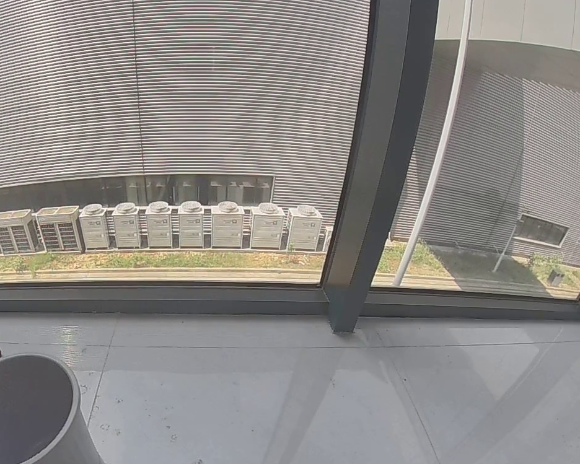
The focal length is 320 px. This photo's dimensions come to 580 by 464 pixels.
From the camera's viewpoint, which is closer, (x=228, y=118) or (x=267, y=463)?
(x=267, y=463)

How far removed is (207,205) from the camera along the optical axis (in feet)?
2.86

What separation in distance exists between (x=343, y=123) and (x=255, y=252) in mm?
427

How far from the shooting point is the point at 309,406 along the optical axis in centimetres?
68.3

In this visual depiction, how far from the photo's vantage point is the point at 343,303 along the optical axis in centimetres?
90.5

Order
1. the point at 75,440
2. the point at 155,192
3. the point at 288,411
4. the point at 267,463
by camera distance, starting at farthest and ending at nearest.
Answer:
the point at 155,192, the point at 288,411, the point at 267,463, the point at 75,440

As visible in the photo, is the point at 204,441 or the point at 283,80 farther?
the point at 283,80

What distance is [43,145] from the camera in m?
0.69

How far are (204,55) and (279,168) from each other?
32.9 cm

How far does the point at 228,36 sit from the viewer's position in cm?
71.5

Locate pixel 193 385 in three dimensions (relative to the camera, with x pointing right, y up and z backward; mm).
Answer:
(-217, -356, -671)

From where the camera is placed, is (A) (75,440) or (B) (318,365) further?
(B) (318,365)

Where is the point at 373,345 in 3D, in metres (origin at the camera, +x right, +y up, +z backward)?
(0.256, -0.318, -0.925)

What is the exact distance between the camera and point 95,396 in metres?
0.57

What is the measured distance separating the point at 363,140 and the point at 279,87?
0.784 ft

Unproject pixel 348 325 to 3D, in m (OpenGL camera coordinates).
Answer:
(0.178, -0.263, -0.933)

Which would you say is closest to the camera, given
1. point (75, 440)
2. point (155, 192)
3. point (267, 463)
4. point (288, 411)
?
point (75, 440)

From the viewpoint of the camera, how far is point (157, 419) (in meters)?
0.56

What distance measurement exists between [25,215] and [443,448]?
4.177 feet

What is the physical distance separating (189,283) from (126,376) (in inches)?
14.41

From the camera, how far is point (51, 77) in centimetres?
63.3

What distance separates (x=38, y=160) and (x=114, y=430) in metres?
0.72

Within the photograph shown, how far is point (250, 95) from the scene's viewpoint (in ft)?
2.56
